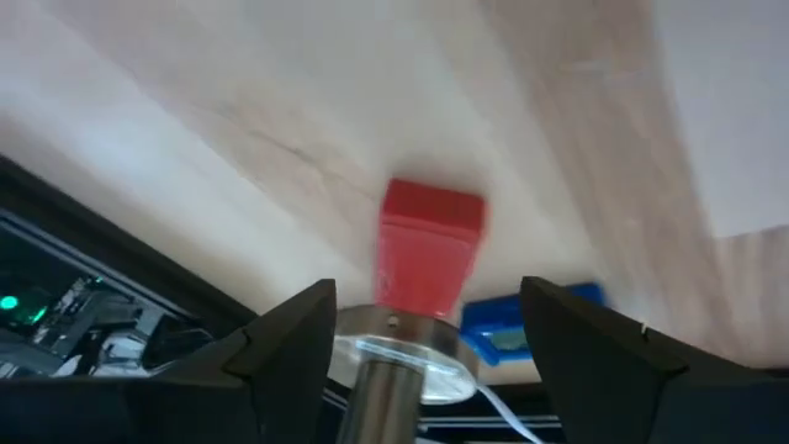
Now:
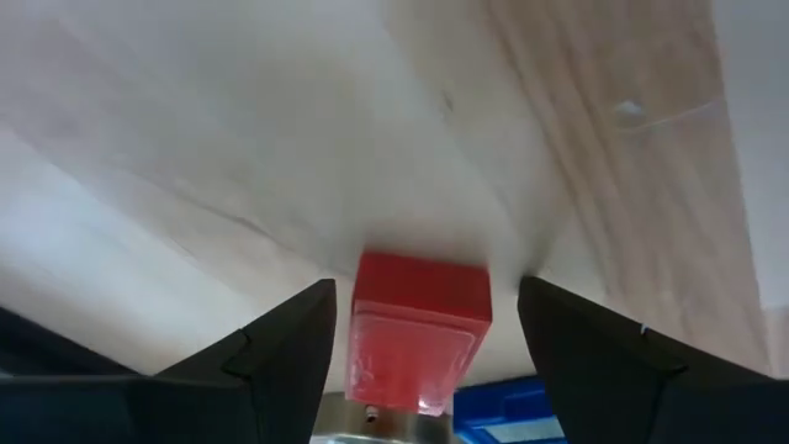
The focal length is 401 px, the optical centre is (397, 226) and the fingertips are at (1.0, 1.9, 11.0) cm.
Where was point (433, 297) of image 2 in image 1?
[441, 213]
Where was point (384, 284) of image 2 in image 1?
[403, 202]
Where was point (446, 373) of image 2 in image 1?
[452, 278]
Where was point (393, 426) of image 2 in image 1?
[411, 331]
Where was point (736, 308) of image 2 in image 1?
[690, 236]
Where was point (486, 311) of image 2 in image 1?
[480, 225]
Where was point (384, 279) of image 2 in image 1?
[404, 199]
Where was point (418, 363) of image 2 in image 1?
[429, 268]
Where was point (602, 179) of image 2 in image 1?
[571, 121]
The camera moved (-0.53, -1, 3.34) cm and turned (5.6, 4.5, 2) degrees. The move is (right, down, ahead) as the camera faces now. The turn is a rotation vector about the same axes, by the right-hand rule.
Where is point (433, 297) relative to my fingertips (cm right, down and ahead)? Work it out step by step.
In image 1: (441, 213)
Lens distortion: small
Without the rotation = (441, 213) rotated by (-5.6, -4.5, -2) degrees = (410, 251)
Shift in y = 251 - 297 = -46 px
Pixels from centre = 251 - 226 = 25 px
Depth = (focal length * move down - pixels from centre * move ahead) / shift = (401 * (-1) - 25 * 3.34) / (-46) = (-401 - 83.5) / (-46) = -484.5 / (-46) = 10.5 cm
Right of the camera = (x - centre x) * depth / focal length = (433 - 397) * 10.5 / 401 = 0.9 cm
Down from the camera = (y - centre y) * depth / focal length = (297 - 226) * 10.5 / 401 = 1.9 cm
Offset = (right, down, depth) - fingertips = (0.9, 1.9, 10.5) - (1.0, 1.9, 11.0) = (-0.1, 0.0, -0.5) cm
Would closing now pinch that exact spot? yes
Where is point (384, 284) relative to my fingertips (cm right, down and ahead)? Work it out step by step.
In image 1: (403, 202)
Lens distortion: small
Without the rotation = (403, 202) rotated by (-5.6, -4.5, -2) degrees = (371, 242)
Shift in y = 242 - 284 = -42 px
Pixels from centre = 242 - 226 = 16 px
Depth = (focal length * move down - pixels from centre * move ahead) / shift = (401 * (-1) - 16 * 3.34) / (-42) = (-401 - 53.44) / (-42) = -454.44 / (-42) = 10.8 cm
Right of the camera = (x - centre x) * depth / focal length = (384 - 397) * 10.8 / 401 = -0.4 cm
Down from the camera = (y - centre y) * depth / focal length = (284 - 226) * 10.8 / 401 = 1.6 cm
Offset = (right, down, depth) - fingertips = (-0.4, 1.6, 10.8) - (1.0, 1.9, 11.0) = (-1.4, -0.3, -0.2) cm
Would closing now pinch that exact spot? yes
